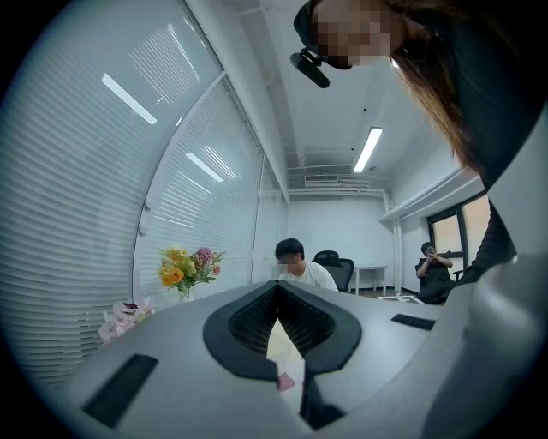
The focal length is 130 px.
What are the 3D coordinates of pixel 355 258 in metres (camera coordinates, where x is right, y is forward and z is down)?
(2.243, 3.182, 1.092)

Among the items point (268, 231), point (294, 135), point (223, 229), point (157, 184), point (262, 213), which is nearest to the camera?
point (157, 184)

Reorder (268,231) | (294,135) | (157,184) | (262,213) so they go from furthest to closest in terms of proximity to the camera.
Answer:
(294,135)
(268,231)
(262,213)
(157,184)

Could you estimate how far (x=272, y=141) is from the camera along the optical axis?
195.2 centimetres

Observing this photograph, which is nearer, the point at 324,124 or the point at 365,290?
the point at 324,124

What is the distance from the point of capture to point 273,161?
6.576 feet

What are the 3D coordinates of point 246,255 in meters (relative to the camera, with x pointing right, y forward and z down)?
(-0.284, 1.223, 0.359)

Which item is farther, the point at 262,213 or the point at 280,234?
the point at 280,234

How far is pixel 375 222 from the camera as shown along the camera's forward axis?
3263mm

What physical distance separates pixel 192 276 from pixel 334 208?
3.786 meters

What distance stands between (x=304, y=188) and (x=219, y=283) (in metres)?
3.243

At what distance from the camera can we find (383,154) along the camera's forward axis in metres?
2.373

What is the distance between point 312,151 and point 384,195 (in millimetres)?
2418

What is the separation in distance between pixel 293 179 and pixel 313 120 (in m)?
1.777

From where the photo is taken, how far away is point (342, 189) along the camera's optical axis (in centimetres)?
323.8

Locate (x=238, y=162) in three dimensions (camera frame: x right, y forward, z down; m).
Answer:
(-0.325, 1.068, -0.504)

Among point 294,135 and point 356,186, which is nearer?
point 294,135

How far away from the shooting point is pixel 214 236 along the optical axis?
0.788m

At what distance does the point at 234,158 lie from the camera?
3.278 ft

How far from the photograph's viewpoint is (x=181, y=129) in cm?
47.9

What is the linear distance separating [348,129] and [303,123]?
92.9 cm

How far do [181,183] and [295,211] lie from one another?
334.5 cm

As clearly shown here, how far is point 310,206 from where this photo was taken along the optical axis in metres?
3.675
